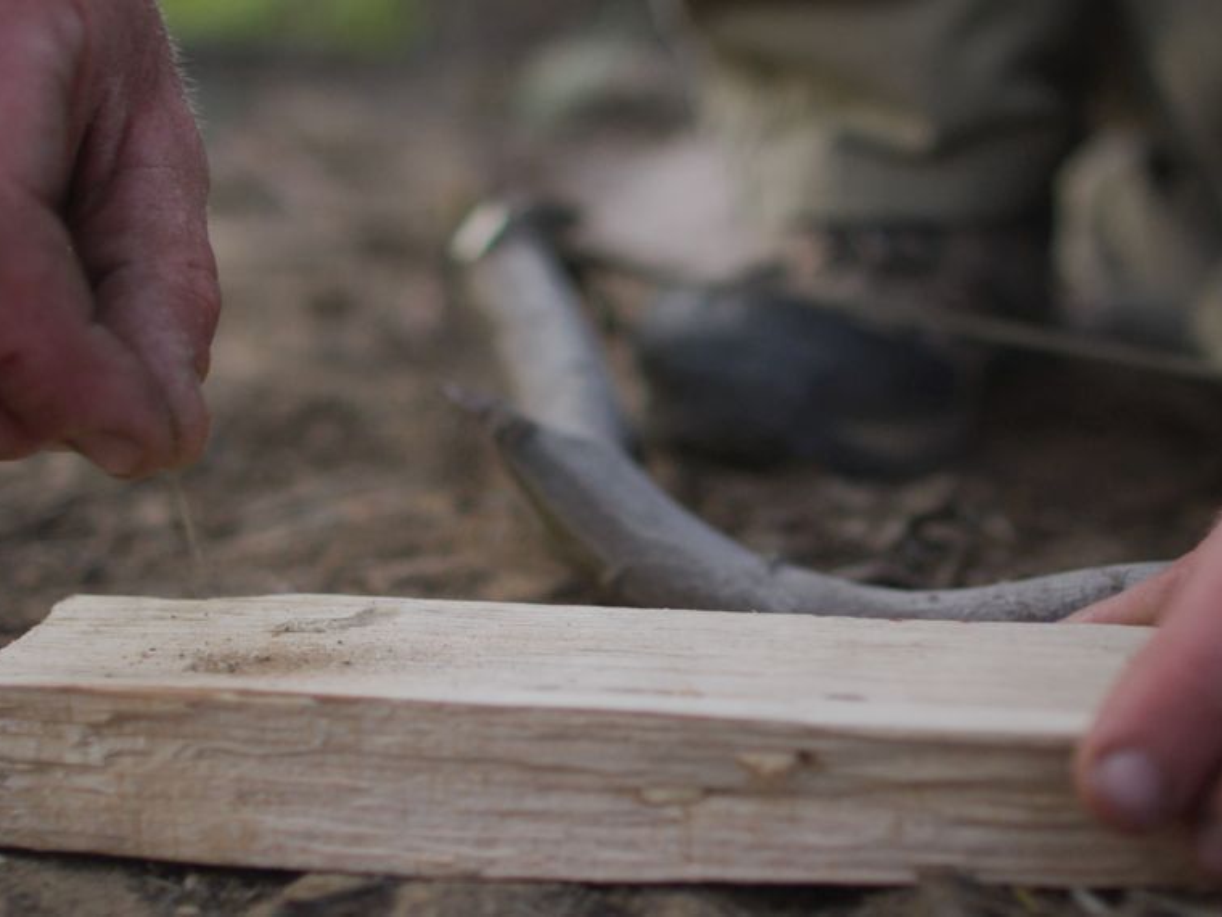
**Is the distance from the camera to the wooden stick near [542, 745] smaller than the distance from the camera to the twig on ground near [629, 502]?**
yes

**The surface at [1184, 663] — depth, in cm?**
33.9 cm

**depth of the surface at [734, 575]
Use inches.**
18.7 in

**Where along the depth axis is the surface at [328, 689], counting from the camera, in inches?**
14.8 in

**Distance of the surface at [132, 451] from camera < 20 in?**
yes

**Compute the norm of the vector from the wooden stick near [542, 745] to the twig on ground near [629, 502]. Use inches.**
5.0 in

